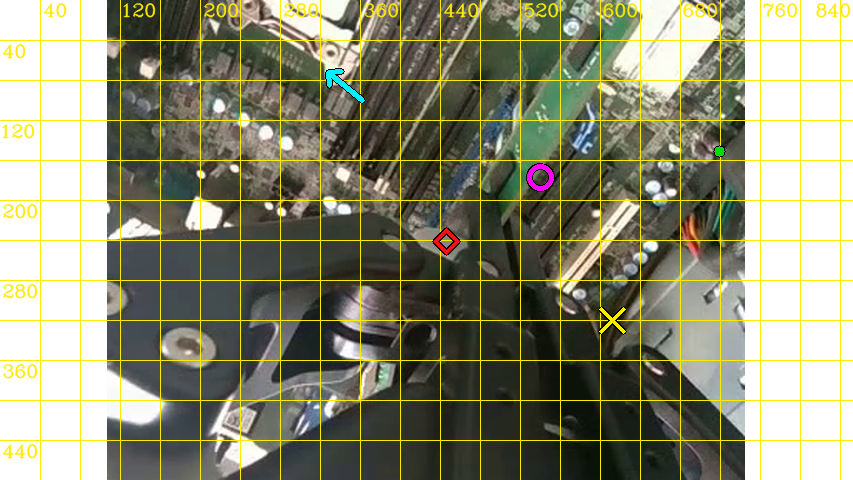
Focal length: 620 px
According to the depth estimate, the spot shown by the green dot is 12 inches from the camera.
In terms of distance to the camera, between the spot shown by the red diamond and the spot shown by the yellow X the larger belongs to the spot shown by the yellow X.
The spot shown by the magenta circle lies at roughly 13 inches from the camera.
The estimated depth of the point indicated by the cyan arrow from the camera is 13 inches.
